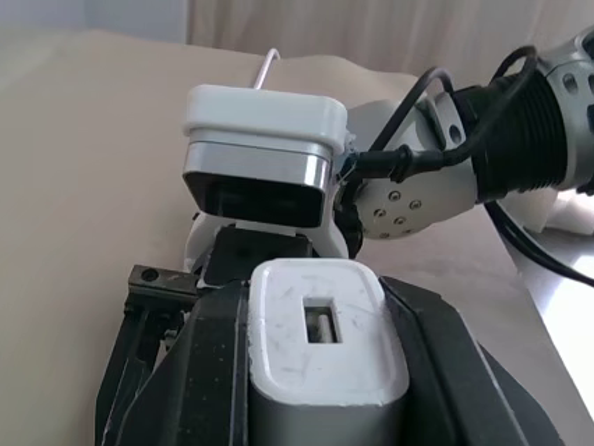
Report the depth value at the point at 384,190. Roughly 10.2 inches
Say how far the point at 255,442 is from the point at 130,312. Roughly 4.8 inches
How much distance lies between the point at 465,378 and the point at 384,190, point to point? Roughly 7.7 inches
How far away does the point at 465,378 sit from the point where this was shot? Roughly 2.6 inches
Depth difference? the point at 130,312 vs. the point at 243,385. Roughly 4.6 inches
Give the depth of the point at 255,442 relative to the camera. Roughly 2.8 inches
So how far away from us is the point at 232,120 in this picture? Roughly 6.0 inches
